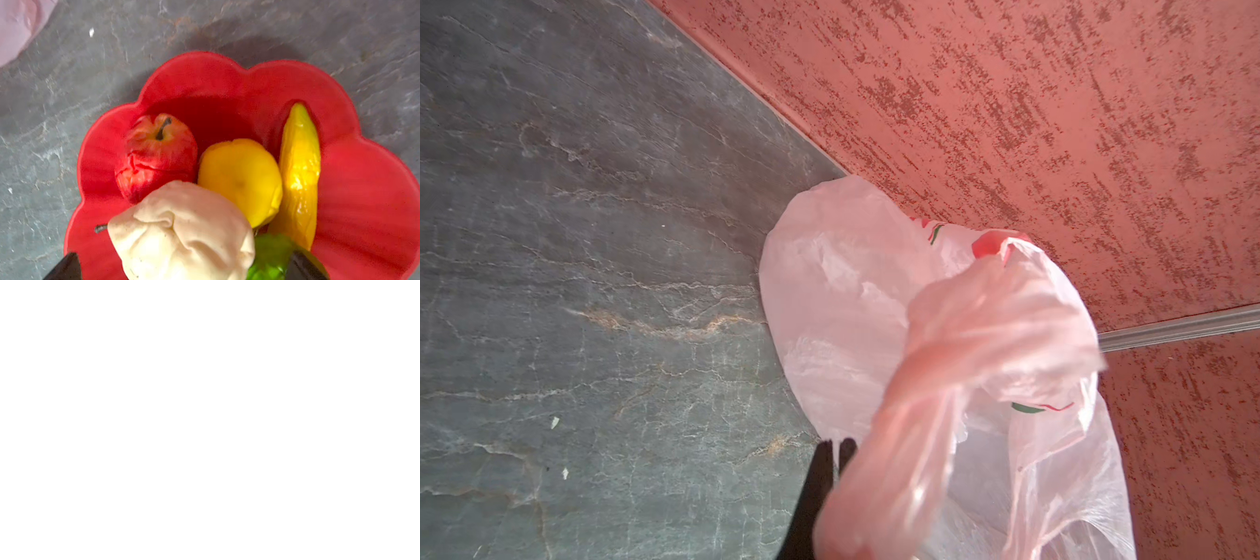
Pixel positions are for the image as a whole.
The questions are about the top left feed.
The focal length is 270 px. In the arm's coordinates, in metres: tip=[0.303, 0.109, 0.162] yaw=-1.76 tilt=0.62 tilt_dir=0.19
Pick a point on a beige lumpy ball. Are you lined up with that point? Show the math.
Beige lumpy ball: pixel (183, 248)
Where the gripper would land if lowered vertically: (196, 236)
Gap right in the image ~ -0.006 m
Gap up in the image ~ -0.004 m
Image right, in the arm's axes = (cos(yaw), sin(yaw)) = (cos(-1.76), sin(-1.76)) = (-0.188, -0.982)
Image up, in the arm's axes = (-sin(yaw), cos(yaw)) = (0.982, -0.188)
Move = gap right * image right + gap up * image up = -0.006 * (-0.188, -0.982) + (-0.004) * (0.982, -0.188) = (-0.003, 0.007) m
New position = tip + move = (0.303, 0.109) + (-0.003, 0.007) = (0.300, 0.116) m
Distance to move = sqrt((-0.003)**2 + 0.007**2) = 0.008 m
Lined up (within 0.02 m)? 0.008 < 0.02, so yes
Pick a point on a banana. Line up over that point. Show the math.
Banana: pixel (300, 175)
Where the gripper would land if lowered vertically: (196, 236)
Gap right in the image ~ 0.062 m
Gap up in the image ~ 0.022 m
Image right, in the arm's axes = (cos(yaw), sin(yaw)) = (cos(-1.76), sin(-1.76)) = (-0.188, -0.982)
Image up, in the arm's axes = (-sin(yaw), cos(yaw)) = (0.982, -0.188)
Move = gap right * image right + gap up * image up = 0.062 * (-0.188, -0.982) + 0.022 * (0.982, -0.188) = (0.010, -0.065) m
New position = tip + move = (0.303, 0.109) + (0.010, -0.065) = (0.313, 0.044) m
Distance to move = sqrt(0.010**2 + (-0.065)**2) = 0.066 m
Lined up to begin with (within 0.02 m)? 0.066 >= 0.02, so no
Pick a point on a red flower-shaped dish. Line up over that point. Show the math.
Red flower-shaped dish: pixel (372, 195)
Where the gripper would land if lowered vertically: (196, 236)
Gap right in the image ~ 0.110 m
Gap up in the image ~ 0.009 m
Image right, in the arm's axes = (cos(yaw), sin(yaw)) = (cos(-1.76), sin(-1.76)) = (-0.188, -0.982)
Image up, in the arm's axes = (-sin(yaw), cos(yaw)) = (0.982, -0.188)
Move = gap right * image right + gap up * image up = 0.110 * (-0.188, -0.982) + 0.009 * (0.982, -0.188) = (-0.012, -0.110) m
New position = tip + move = (0.303, 0.109) + (-0.012, -0.110) = (0.291, -0.001) m
Distance to move = sqrt((-0.012)**2 + (-0.110)**2) = 0.111 m
Lined up to begin with (within 0.02 m)? 0.111 >= 0.02, so no
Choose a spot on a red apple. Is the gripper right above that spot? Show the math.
Red apple: pixel (156, 154)
Where the gripper would land if lowered vertically: (196, 236)
Gap right in the image ~ -0.033 m
Gap up in the image ~ 0.036 m
Image right, in the arm's axes = (cos(yaw), sin(yaw)) = (cos(-1.76), sin(-1.76)) = (-0.188, -0.982)
Image up, in the arm's axes = (-sin(yaw), cos(yaw)) = (0.982, -0.188)
Move = gap right * image right + gap up * image up = -0.033 * (-0.188, -0.982) + 0.036 * (0.982, -0.188) = (0.042, 0.026) m
New position = tip + move = (0.303, 0.109) + (0.042, 0.026) = (0.345, 0.135) m
Distance to move = sqrt(0.042**2 + 0.026**2) = 0.049 m
Lined up (within 0.02 m)? 0.049 >= 0.02, so no
